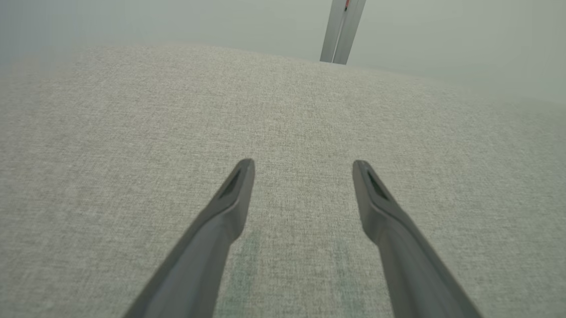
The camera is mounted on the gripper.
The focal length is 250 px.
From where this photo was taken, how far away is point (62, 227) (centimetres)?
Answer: 12.8 cm
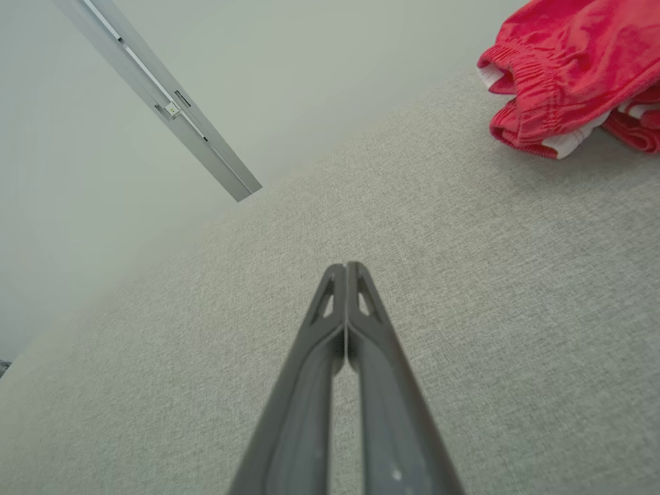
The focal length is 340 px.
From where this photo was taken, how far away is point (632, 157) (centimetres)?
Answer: 18.4 cm
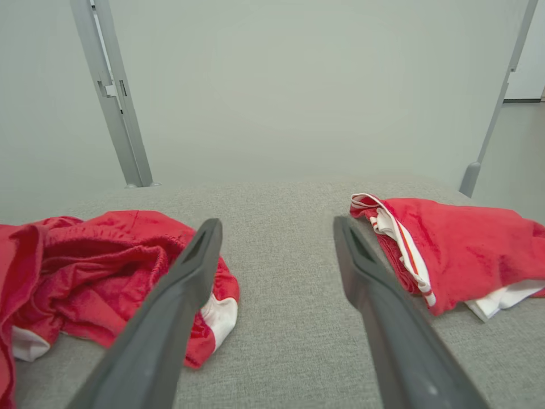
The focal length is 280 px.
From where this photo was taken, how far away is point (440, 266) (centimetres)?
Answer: 23.7 cm
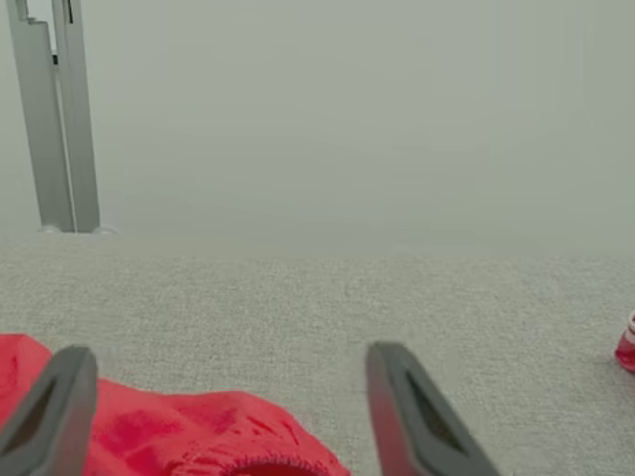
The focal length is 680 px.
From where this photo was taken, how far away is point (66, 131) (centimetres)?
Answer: 74.2 cm
